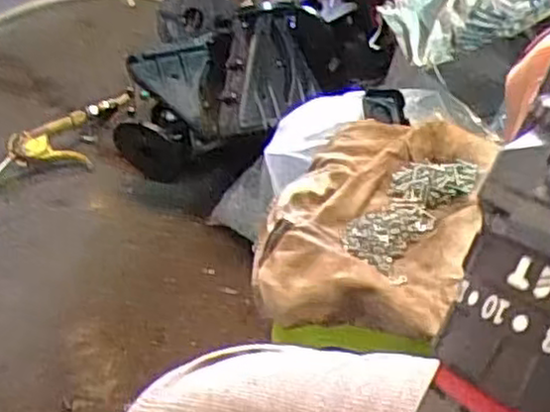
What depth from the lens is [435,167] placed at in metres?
0.72

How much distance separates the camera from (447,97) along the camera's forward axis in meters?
0.93

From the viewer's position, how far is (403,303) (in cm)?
60.7

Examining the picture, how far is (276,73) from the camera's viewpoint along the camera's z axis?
0.95 meters

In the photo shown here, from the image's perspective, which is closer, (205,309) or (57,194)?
(205,309)

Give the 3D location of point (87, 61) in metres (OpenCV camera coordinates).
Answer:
(-0.307, -0.236, 1.230)

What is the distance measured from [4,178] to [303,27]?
1.622 ft

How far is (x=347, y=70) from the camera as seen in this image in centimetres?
114.0

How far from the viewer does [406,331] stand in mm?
608

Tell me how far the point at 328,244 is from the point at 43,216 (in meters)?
0.57

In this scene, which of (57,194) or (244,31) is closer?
(244,31)

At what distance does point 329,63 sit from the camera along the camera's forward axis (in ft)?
3.69

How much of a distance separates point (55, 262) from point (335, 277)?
1.754 ft

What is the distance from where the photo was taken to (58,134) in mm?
1145

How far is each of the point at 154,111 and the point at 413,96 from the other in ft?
1.15

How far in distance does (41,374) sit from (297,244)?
441 millimetres

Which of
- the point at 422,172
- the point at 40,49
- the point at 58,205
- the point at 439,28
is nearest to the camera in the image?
the point at 422,172

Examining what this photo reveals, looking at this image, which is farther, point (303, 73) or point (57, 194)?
point (57, 194)

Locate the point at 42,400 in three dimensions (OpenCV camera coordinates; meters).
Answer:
(-0.273, 0.229, 0.883)

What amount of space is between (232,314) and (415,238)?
0.35 metres

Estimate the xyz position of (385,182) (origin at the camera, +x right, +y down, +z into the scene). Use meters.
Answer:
(0.106, -0.022, 0.709)

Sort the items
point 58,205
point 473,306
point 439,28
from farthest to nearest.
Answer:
1. point 58,205
2. point 439,28
3. point 473,306

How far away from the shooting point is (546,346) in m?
0.15
